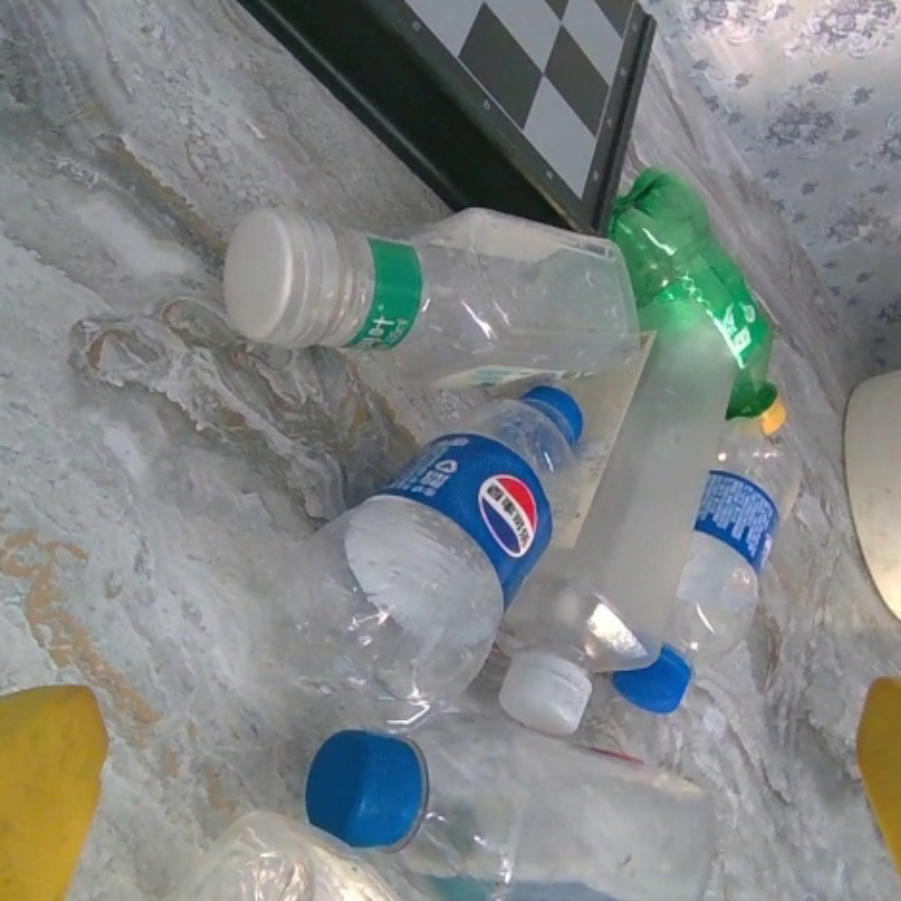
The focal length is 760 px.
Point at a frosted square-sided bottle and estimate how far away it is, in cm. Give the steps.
Location: (488, 296)
Endpoints: (431, 383), (432, 225)
Span in pixels = sqrt((432 - 431)^2 + (383 - 225)^2) = 158 px
Physical span ≈ 5.4 cm
Depth = focal length * physical span / span in pixels = 760 * 5.4 / 158 = 26.0 cm
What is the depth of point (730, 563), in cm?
33.5
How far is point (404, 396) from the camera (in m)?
0.29
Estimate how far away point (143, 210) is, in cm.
23.2
